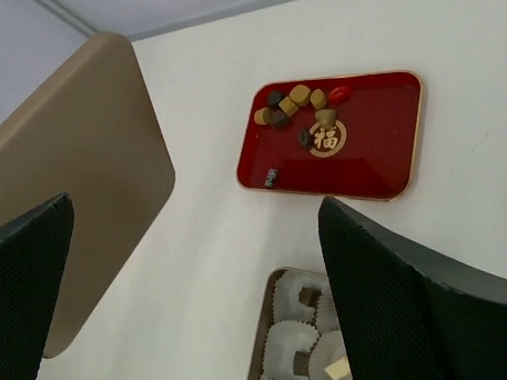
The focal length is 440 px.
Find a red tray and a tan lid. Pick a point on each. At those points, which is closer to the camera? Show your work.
Red tray: at (369, 163), depth ~ 53.0 cm
Tan lid: at (83, 138), depth ~ 26.7 cm
Compare the depths: 26.7 < 53.0
Closer: tan lid
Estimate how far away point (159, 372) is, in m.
0.61
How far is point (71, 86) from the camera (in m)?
0.25
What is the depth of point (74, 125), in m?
0.26
